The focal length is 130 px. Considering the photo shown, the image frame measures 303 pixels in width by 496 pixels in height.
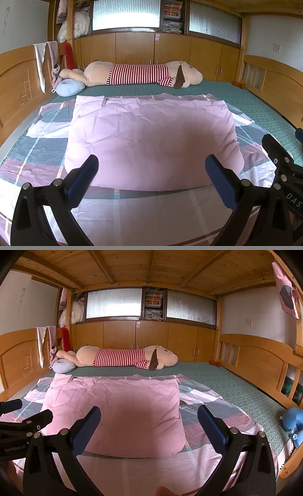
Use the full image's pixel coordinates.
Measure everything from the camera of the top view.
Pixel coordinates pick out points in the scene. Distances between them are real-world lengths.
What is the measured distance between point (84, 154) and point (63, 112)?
516 millimetres

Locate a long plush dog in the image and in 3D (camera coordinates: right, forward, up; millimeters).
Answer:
(143, 74), at (-70, 1036, 401)

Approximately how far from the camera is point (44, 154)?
14.85 inches

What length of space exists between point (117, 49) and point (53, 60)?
0.629m

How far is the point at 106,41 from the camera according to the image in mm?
1045

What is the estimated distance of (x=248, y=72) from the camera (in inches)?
43.76

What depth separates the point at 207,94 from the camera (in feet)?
2.947

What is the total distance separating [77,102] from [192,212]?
50.7cm

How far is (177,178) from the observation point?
0.305 m

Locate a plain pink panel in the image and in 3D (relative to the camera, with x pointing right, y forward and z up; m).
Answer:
[151,136], at (0.000, 0.338, -0.035)

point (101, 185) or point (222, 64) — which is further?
point (222, 64)

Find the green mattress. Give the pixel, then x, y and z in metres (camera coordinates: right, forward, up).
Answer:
(257, 110), at (0.825, 0.769, 0.086)

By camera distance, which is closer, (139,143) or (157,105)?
(139,143)

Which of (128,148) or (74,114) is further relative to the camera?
(74,114)

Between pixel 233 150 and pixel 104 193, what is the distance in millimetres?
390

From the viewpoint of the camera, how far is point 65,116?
2.015 ft

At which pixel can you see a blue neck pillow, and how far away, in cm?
(69,87), 81.2 cm

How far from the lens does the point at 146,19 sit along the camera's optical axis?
39.78 inches

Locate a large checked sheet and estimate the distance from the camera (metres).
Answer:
(45,136), 0.461 metres

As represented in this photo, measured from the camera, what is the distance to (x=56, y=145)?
43.2 cm

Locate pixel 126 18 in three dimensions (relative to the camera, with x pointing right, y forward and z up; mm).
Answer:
(-257, 986, 1052)

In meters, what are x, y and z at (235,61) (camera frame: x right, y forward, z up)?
(1.025, 1.218, 0.744)
